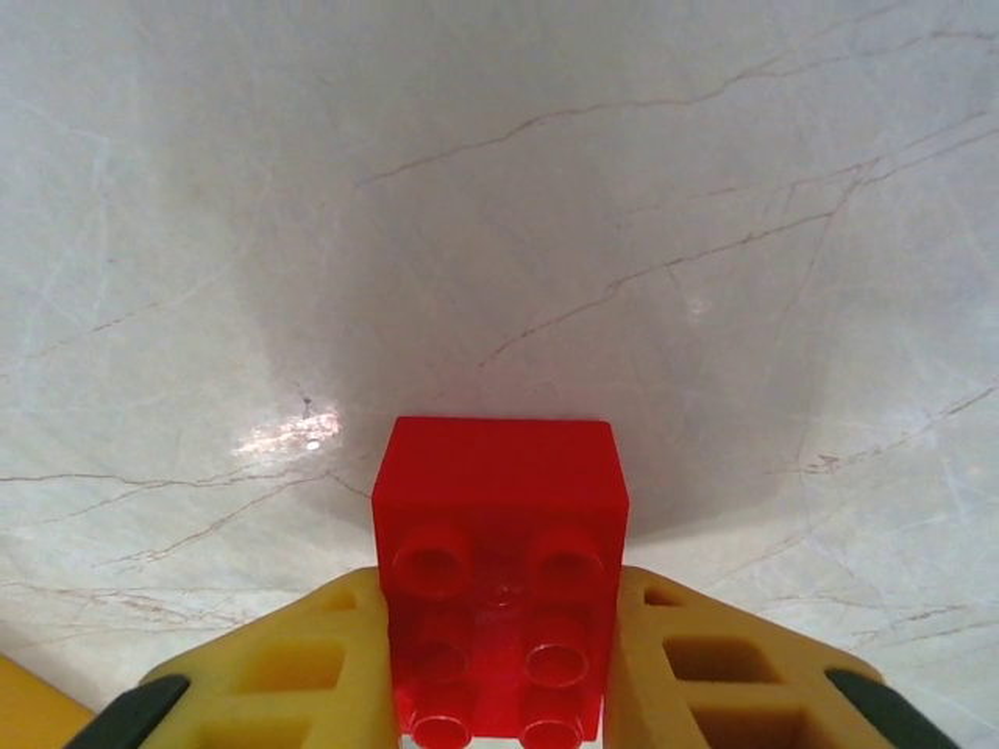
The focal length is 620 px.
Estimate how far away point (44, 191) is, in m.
0.078
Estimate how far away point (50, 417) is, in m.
0.094
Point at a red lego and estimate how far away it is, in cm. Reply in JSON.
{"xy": [501, 515], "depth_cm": 7.5}
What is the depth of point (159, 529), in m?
0.104
